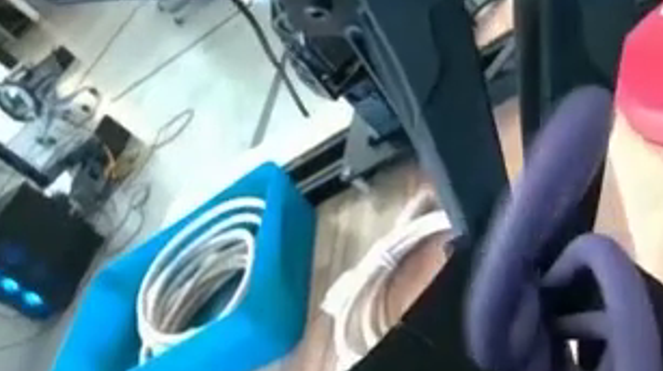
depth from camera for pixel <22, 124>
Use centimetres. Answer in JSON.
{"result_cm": 453.7}
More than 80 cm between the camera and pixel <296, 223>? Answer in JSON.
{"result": false}
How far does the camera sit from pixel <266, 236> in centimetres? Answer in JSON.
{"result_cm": 59.6}
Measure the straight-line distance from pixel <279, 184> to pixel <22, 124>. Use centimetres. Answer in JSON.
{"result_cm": 427.3}
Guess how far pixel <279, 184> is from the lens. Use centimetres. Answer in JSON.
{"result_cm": 64.6}
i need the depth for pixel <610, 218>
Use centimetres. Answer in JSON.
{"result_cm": 42.6}
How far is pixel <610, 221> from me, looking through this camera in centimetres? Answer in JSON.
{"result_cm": 42.6}
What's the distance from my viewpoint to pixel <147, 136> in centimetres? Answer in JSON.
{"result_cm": 469.2}
